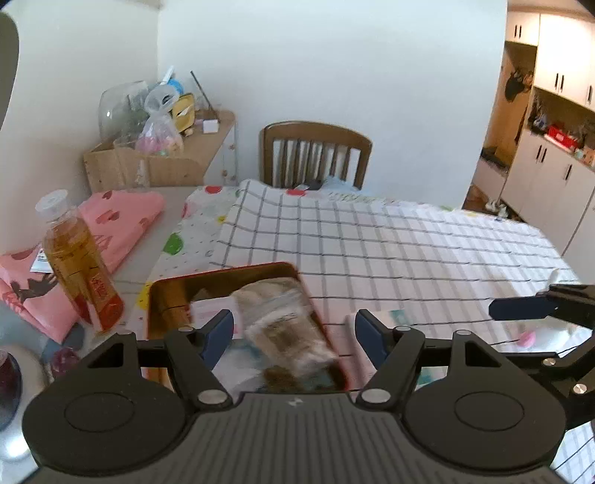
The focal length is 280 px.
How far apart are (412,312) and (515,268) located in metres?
0.34

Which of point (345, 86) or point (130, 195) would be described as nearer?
point (130, 195)

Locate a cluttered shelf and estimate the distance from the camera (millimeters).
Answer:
(160,148), 633 millimeters

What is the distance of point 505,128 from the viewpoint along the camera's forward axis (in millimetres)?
2230

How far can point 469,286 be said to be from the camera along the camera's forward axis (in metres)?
0.43

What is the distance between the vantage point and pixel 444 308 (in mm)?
386

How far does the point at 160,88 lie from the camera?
0.48m

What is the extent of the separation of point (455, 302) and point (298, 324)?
0.946 feet

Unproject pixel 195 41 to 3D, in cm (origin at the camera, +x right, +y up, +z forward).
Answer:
(-41.7, 86.1, 86.7)

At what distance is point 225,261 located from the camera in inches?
16.84

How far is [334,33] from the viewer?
35.01 inches

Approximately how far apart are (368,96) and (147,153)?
0.94 meters

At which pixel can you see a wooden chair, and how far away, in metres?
(316, 152), 1.175 metres

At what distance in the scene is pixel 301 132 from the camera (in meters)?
1.09

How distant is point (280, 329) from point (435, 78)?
1.31 meters

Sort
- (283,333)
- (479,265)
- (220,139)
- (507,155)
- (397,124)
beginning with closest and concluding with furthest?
(283,333) → (479,265) → (220,139) → (397,124) → (507,155)

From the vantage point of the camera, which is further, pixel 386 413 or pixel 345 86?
pixel 345 86

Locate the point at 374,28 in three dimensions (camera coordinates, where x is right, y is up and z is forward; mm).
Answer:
(333, 925, 867)

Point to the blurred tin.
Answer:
(222, 271)

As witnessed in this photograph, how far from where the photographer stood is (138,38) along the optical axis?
675 millimetres
